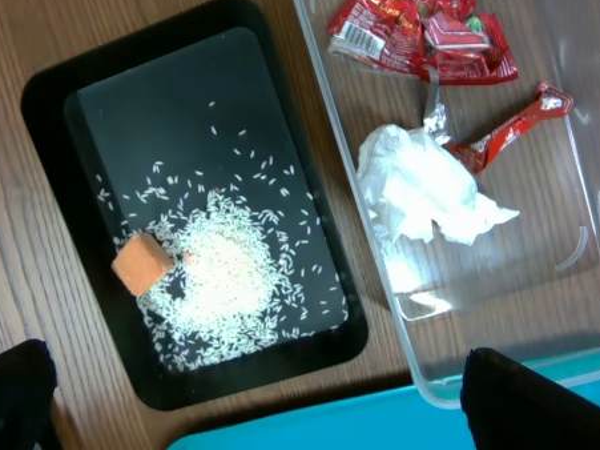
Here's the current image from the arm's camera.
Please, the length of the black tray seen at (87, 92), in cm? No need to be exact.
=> I make the black tray seen at (87, 92) about 28 cm.
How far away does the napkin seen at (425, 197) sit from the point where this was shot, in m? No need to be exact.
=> It's roughly 0.28 m from the lens.
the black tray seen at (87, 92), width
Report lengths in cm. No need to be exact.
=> 19 cm, roughly.
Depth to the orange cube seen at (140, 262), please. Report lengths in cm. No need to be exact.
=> 33 cm or so.
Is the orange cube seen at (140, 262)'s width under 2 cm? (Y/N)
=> N
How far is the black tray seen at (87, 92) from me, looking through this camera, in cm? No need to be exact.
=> 34 cm or so.
